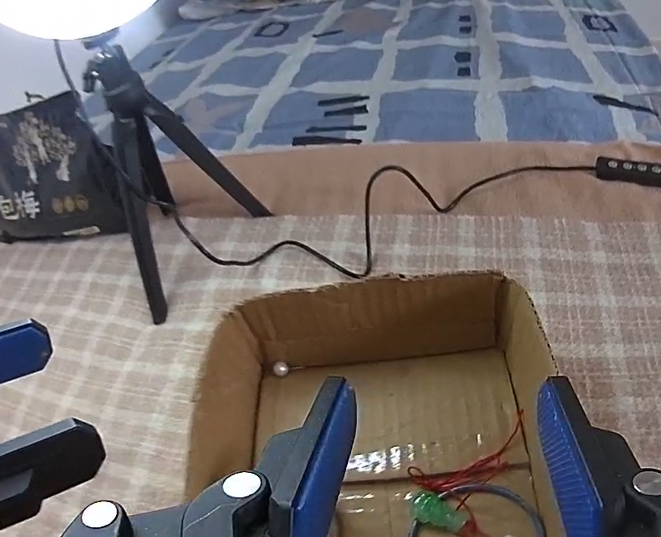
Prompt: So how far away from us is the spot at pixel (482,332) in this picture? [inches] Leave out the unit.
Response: 11

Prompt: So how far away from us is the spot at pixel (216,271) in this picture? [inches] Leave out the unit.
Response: 16

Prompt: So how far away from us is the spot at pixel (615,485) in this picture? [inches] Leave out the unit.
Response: 3

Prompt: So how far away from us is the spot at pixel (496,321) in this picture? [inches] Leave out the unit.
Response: 11

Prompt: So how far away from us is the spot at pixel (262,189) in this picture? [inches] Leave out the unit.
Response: 18

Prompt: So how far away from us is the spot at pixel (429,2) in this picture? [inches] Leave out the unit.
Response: 32

